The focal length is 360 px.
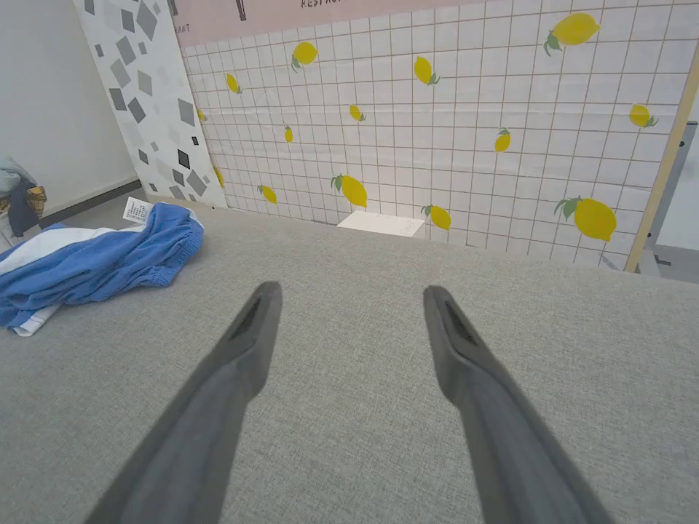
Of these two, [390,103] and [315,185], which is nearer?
[390,103]

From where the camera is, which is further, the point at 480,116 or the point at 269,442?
the point at 480,116

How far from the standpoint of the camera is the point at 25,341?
13.22 inches

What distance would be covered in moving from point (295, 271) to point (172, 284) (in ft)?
0.441

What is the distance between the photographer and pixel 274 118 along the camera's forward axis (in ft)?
3.378

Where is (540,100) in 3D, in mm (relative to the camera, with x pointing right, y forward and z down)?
(370, 698, -312)

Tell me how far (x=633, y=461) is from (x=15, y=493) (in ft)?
1.212

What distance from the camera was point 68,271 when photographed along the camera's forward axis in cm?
33.6

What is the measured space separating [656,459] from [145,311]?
40.0 centimetres

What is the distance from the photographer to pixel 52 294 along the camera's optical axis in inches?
13.57

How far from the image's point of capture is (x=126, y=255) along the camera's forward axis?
370 millimetres

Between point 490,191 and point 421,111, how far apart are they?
23.9 centimetres

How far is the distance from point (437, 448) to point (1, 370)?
377 mm

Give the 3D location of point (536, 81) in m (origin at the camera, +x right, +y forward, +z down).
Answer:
(0.356, 0.686, -0.345)

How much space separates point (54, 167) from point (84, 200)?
0.199m

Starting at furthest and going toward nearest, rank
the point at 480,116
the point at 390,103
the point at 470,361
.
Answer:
1. the point at 390,103
2. the point at 480,116
3. the point at 470,361

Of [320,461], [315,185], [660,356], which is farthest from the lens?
[315,185]

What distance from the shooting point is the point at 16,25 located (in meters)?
1.349

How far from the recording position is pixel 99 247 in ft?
1.201

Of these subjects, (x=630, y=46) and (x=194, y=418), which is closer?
(x=194, y=418)

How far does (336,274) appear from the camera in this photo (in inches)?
14.63

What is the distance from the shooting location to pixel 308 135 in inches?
39.45

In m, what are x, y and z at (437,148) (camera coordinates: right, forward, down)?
(0.207, 0.844, -0.264)
